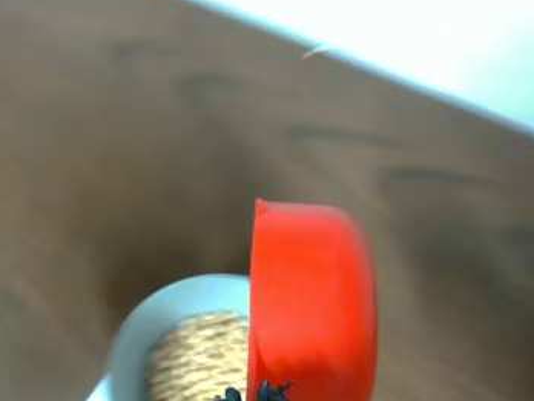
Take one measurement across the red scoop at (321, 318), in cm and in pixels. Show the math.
True size ≈ 2.9 cm
Opposite edges: (251, 317), (376, 320)
Size in the image = √((376 − 251)² + (320 − 317)²) = 125 px
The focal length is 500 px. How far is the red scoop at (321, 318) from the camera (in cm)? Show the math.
Distance = focal length × true size ÷ size in the image = 500 × 2.9 ÷ 125 = 11.6 cm
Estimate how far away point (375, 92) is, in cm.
45.0
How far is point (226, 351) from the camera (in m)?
0.318
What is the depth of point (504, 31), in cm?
37.0
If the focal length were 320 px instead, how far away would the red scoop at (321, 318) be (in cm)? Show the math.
Distance = focal length × true size ÷ size in the image = 320 × 2.9 ÷ 125 = 7.4 cm
